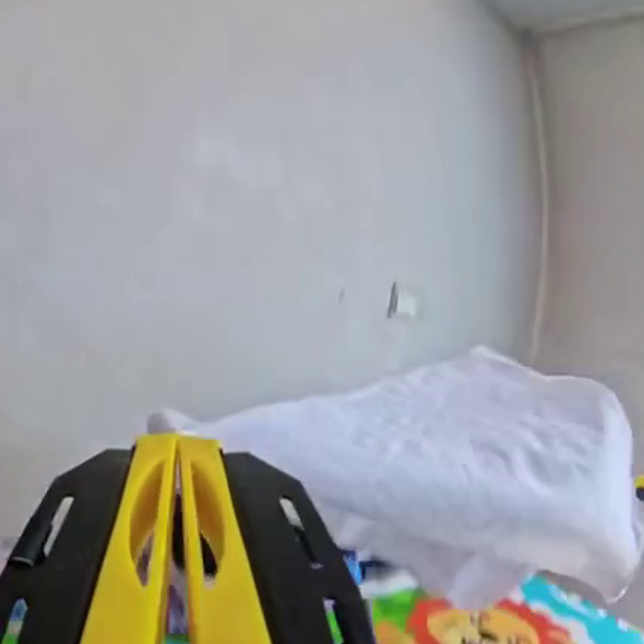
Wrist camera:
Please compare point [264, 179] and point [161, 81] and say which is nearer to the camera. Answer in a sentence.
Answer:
Point [161, 81] is the nearer one.
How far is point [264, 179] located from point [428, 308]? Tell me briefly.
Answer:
Roughly 734 mm.
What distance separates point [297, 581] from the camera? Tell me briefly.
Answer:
Roughly 71 mm from the viewpoint.
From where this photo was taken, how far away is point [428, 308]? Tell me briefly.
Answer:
Roughly 1528 mm from the viewpoint.
